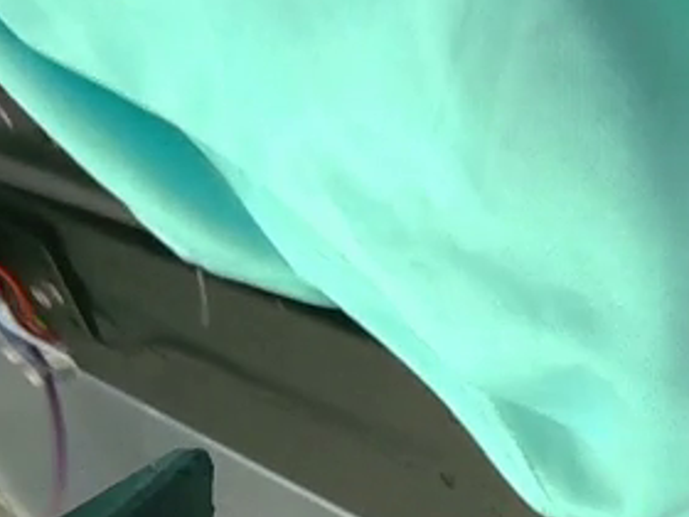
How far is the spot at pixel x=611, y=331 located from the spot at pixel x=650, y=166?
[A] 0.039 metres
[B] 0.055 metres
[A] 0.039 metres

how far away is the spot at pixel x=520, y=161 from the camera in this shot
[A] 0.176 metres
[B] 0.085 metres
[A] 0.176 metres

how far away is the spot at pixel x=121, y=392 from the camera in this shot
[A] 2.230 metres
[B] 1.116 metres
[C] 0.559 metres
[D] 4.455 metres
[C] 0.559 metres

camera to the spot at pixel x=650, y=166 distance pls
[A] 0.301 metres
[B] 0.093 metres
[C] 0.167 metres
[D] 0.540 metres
[C] 0.167 metres

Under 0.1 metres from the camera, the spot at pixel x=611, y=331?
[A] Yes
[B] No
[B] No

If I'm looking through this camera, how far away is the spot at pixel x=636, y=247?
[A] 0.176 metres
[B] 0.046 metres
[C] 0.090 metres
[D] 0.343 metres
[A] 0.176 metres

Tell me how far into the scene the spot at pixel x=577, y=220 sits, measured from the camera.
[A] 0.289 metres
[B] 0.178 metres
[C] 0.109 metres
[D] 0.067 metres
[B] 0.178 metres

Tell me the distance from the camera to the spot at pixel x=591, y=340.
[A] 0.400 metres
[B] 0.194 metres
[B] 0.194 metres

